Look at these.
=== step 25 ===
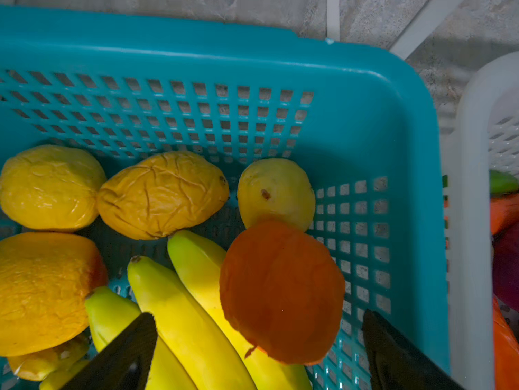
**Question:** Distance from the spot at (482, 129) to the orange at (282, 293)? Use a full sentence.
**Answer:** The real-world distance between the orange at (282, 293) and the spot at (482, 129) is approximately 107 millimeters.

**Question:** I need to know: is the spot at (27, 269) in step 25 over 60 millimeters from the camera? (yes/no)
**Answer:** yes

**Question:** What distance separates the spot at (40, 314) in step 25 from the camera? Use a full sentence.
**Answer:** The spot at (40, 314) in step 25 has a depth from the camera of 124 millimeters.

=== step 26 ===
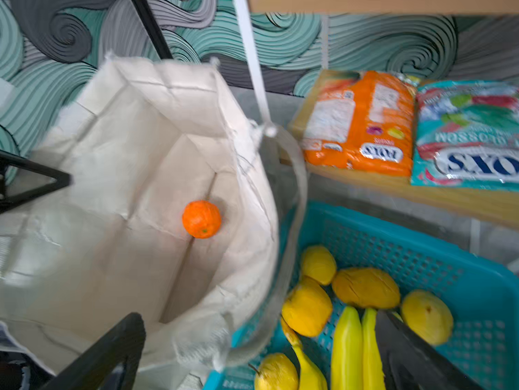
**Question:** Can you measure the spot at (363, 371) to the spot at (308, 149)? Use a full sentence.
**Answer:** The straight-line distance between the spot at (363, 371) and the spot at (308, 149) is 258 millimeters.

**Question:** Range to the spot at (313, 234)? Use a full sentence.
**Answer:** The camera is separated from the spot at (313, 234) by 363 millimeters.

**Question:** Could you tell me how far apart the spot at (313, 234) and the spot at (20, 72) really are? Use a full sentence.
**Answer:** The 3D distance between the spot at (313, 234) and the spot at (20, 72) comes to 698 millimeters.

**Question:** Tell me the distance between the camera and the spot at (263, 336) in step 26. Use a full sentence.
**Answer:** The range from the camera to the spot at (263, 336) in step 26 is 232 millimeters.

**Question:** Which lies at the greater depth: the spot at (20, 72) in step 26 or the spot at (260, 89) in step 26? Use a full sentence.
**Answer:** Of the spot at (20, 72) in step 26 and the spot at (260, 89) in step 26, the more distant from the viewpoint is the spot at (20, 72) in step 26.

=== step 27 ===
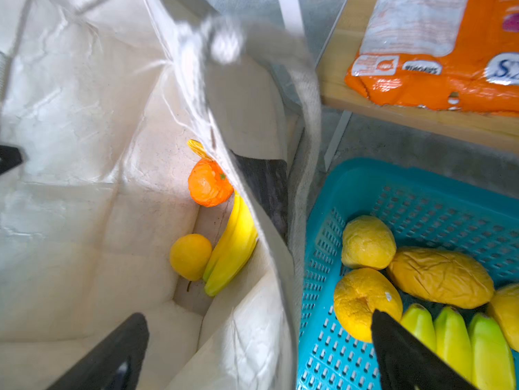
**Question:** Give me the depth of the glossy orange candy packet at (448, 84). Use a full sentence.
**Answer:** The distance between the lens and the glossy orange candy packet at (448, 84) is 148 millimeters.

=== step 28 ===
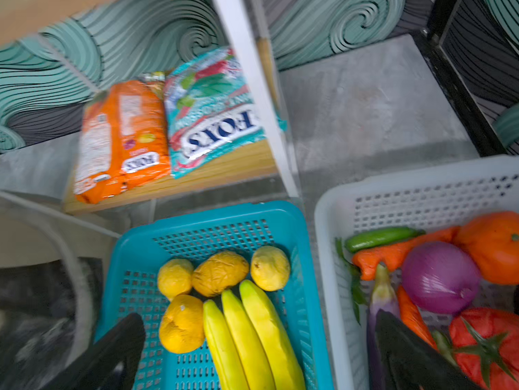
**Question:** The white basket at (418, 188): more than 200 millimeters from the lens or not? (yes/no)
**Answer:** yes

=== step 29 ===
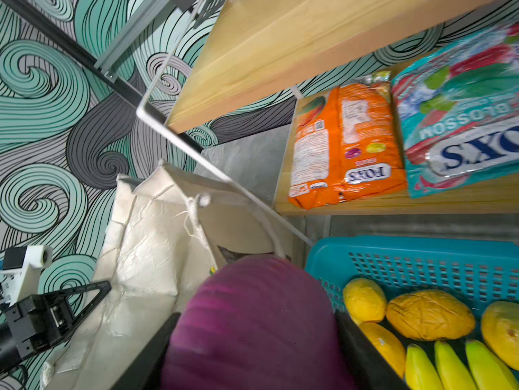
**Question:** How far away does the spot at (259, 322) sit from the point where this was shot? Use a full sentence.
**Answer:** From the viewpoint of this photo, the spot at (259, 322) is 66 millimeters away.

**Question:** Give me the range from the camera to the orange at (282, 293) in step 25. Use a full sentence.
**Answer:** The orange at (282, 293) in step 25 appears at a camera distance of 101 millimeters.

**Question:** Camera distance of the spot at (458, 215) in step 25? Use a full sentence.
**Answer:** The camera's distance to the spot at (458, 215) in step 25 comes out to 99 millimeters.

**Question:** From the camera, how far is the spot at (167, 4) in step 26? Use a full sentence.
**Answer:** The camera is separated from the spot at (167, 4) in step 26 by 649 millimeters.

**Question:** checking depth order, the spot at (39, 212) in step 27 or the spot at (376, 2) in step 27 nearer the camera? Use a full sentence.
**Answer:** The spot at (39, 212) in step 27 and the spot at (376, 2) in step 27 differ in depth, and the closer of them is the spot at (376, 2) in step 27.

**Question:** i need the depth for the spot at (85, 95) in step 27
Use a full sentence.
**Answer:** The depth of the spot at (85, 95) in step 27 is 233 millimeters.

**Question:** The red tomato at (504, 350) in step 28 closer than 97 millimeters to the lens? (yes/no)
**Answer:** no

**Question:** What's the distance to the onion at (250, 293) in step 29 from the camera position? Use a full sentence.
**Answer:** The depth of the onion at (250, 293) in step 29 is 71 millimeters.

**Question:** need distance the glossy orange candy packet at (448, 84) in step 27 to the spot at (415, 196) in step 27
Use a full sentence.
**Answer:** Measured in 3D, the distance from the glossy orange candy packet at (448, 84) in step 27 to the spot at (415, 196) in step 27 is 98 millimeters.

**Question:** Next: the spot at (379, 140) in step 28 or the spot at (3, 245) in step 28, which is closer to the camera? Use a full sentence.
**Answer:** Comparing the spot at (379, 140) in step 28 and the spot at (3, 245) in step 28, the smaller distance from the camera belongs to the spot at (3, 245) in step 28.

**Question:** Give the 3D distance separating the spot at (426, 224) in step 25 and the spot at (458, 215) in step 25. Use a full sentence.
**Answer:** A straight line from the spot at (426, 224) in step 25 to the spot at (458, 215) in step 25 would be 17 millimeters long.

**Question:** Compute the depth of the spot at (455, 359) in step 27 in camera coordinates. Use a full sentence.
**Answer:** As far as I can tell, the spot at (455, 359) in step 27 is 209 millimeters from the camera.

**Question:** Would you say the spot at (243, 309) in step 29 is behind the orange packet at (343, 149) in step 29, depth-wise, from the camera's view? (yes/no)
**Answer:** no

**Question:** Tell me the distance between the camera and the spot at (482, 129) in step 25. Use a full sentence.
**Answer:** The spot at (482, 129) in step 25 lies at roughly 100 millimeters from the camera.

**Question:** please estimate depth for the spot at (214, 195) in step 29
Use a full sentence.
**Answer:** The camera's distance to the spot at (214, 195) in step 29 comes out to 250 millimeters.

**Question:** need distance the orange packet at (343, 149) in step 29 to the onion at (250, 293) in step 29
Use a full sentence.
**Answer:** The onion at (250, 293) in step 29 lies at a distance from the orange packet at (343, 149) in step 29 of about 231 millimeters.

